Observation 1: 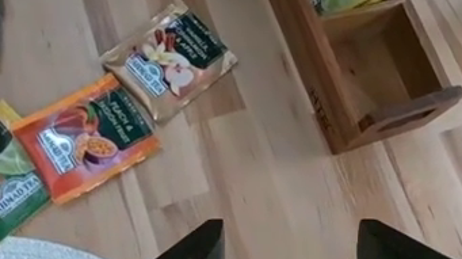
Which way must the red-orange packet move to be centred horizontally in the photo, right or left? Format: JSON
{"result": "right"}

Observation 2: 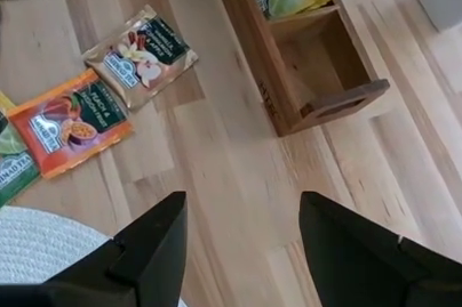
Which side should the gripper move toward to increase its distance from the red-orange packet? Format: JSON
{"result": "right"}

